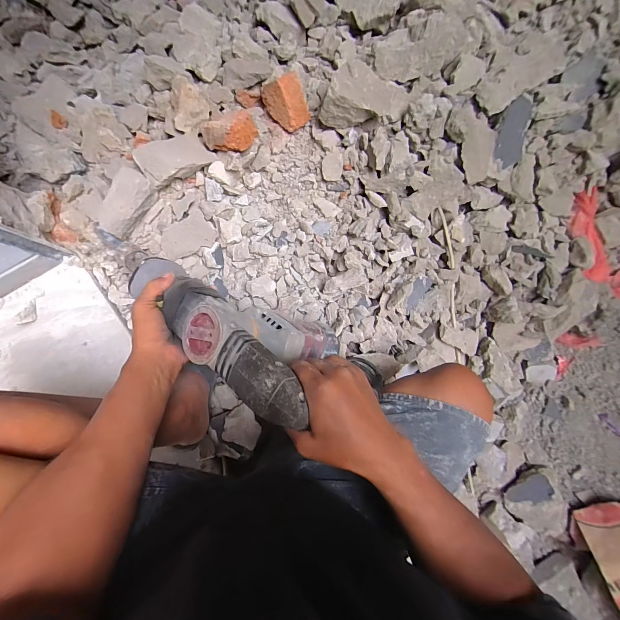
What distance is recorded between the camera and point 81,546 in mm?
242

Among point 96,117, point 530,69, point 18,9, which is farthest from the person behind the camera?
point 18,9

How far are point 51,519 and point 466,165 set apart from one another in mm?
856

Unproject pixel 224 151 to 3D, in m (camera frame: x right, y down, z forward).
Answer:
(-0.175, -0.328, 0.626)

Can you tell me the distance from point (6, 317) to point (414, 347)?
816mm

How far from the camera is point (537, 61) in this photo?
725mm

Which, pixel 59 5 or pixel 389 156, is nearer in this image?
pixel 389 156

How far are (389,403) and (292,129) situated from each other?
1.999 feet

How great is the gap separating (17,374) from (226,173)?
0.57 m

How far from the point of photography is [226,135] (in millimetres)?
586

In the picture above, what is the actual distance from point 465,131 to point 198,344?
0.69 m

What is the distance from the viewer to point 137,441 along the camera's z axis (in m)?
0.31

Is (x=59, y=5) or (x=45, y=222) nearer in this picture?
(x=45, y=222)

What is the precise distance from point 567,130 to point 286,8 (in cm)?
75.2

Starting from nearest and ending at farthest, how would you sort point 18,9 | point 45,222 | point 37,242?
point 37,242 < point 45,222 < point 18,9

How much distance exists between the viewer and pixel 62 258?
0.59m

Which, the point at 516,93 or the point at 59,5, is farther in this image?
the point at 59,5

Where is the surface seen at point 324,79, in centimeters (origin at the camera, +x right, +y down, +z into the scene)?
(3.5, -53.7, 70.9)

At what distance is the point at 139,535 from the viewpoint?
33.2 centimetres

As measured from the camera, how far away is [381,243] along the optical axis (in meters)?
0.66

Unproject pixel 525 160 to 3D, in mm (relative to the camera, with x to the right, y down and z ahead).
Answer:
(516, -358, 729)

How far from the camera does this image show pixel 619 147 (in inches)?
32.07

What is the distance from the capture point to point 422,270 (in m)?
0.68
